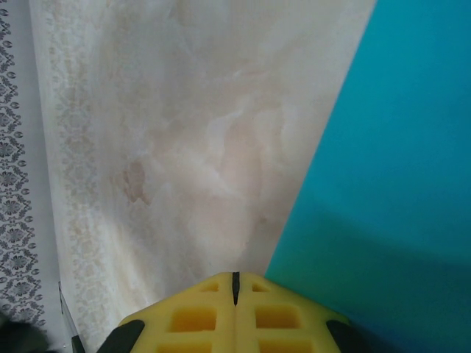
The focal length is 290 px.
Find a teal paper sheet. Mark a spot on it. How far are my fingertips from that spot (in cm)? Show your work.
Where the fingertips would meet: pixel (237, 288), depth: about 9.3 cm
Teal paper sheet: pixel (375, 244), depth: about 6.0 cm
Forward = object depth - fingertip depth = 6.0 - 9.3 = -3.3 cm
Right of the fingertips: about 2.9 cm
Down from the fingertips: about -2.2 cm
Straight-line distance = sqrt(forward^2 + right^2 + down^2) = sqrt((-3.3)^2 + 2.9^2 + (-2.2)^2) = 4.9 cm
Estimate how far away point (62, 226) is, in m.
0.50
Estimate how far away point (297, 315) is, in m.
0.07
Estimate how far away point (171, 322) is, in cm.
6.6
